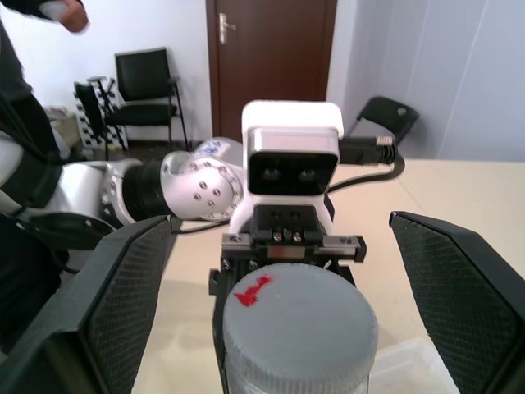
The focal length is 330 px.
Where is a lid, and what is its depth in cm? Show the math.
Location: (299, 321)
Opposite edges: (222, 329), (377, 329)
Span in the image = 377 − 222 = 155 px
Real span ≈ 4.6 cm
Depth = focal length × real span / span in the image = 330 × 4.6 / 155 = 9.8 cm
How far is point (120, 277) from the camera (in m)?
0.066
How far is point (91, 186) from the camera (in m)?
0.278
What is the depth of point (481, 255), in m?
0.069
